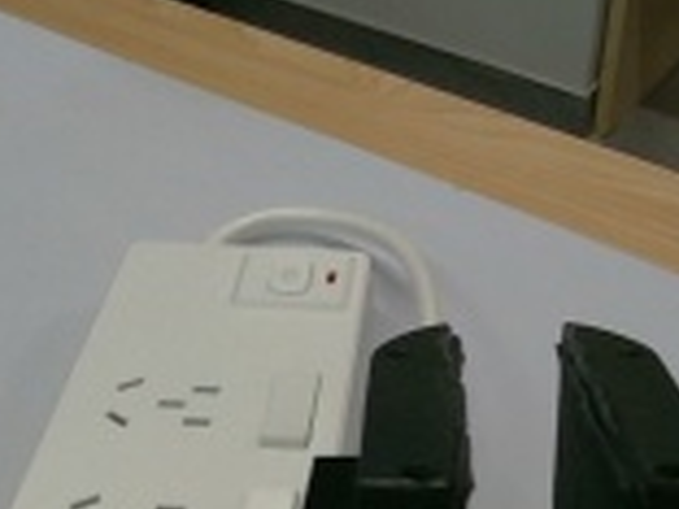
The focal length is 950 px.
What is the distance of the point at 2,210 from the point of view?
40.6 centimetres

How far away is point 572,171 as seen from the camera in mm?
450

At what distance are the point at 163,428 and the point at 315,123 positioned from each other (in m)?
0.251

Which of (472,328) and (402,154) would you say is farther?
(402,154)

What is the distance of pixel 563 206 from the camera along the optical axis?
429 mm

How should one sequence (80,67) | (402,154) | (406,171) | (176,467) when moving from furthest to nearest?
(80,67)
(402,154)
(406,171)
(176,467)

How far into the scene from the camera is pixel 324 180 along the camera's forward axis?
413mm

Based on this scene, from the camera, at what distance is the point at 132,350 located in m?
0.300

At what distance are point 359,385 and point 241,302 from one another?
0.168 ft

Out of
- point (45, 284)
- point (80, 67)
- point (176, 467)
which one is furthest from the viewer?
point (80, 67)

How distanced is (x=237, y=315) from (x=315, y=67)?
0.865 feet

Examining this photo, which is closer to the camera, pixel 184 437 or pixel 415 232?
pixel 184 437

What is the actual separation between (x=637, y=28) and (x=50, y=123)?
1.261 metres

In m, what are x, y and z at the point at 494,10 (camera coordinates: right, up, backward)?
(0.258, 0.397, -1.576)

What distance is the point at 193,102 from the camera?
47.0cm

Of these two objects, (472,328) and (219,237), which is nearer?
(472,328)

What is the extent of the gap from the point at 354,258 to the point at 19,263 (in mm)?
138

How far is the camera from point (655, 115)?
5.379ft

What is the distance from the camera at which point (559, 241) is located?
0.373 meters

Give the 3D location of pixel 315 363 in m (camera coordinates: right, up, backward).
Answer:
(-0.007, -0.034, -0.291)

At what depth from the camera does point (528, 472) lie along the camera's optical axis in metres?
0.284

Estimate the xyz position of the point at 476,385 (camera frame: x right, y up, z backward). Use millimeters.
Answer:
(47, -44, -315)

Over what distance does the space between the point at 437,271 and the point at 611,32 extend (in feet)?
4.033
